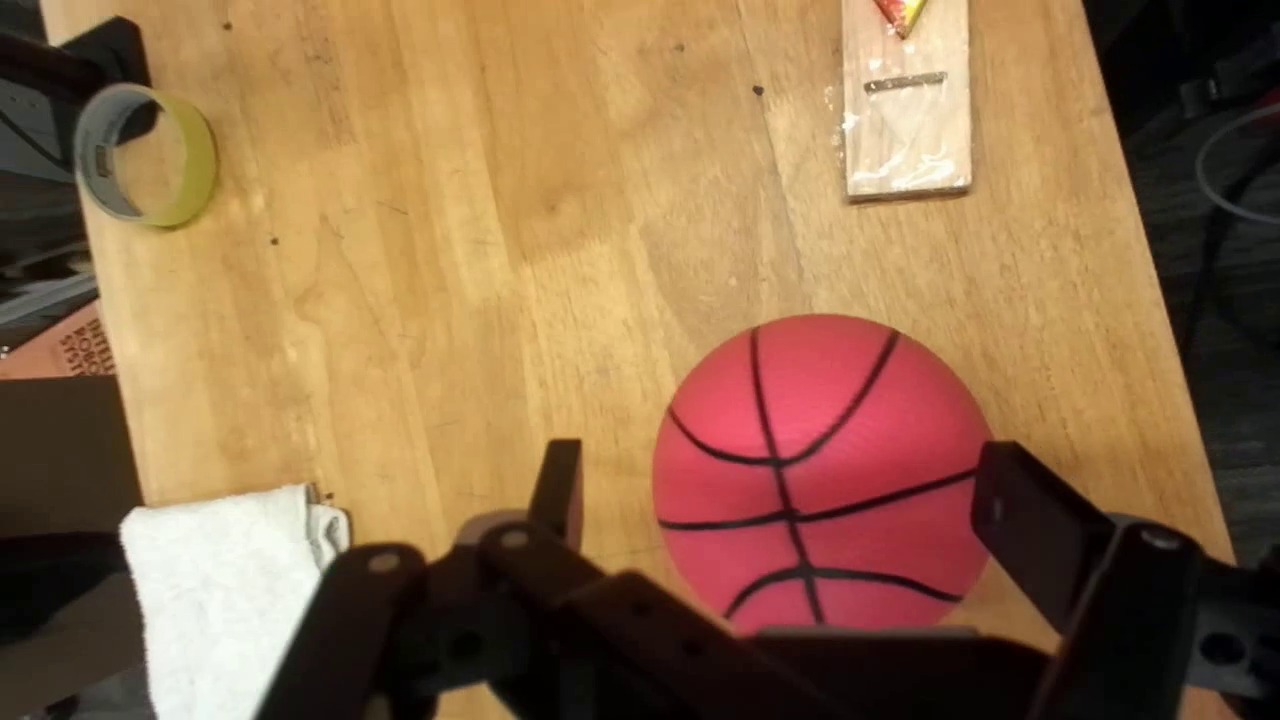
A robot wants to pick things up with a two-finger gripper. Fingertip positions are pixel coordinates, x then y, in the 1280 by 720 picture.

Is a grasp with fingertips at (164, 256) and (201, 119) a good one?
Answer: No

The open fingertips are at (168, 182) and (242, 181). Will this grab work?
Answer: Yes

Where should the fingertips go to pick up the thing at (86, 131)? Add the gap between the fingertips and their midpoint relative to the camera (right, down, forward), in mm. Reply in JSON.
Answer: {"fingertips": [[147, 230], [173, 90]], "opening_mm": 90, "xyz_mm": [-307, -130, 466]}

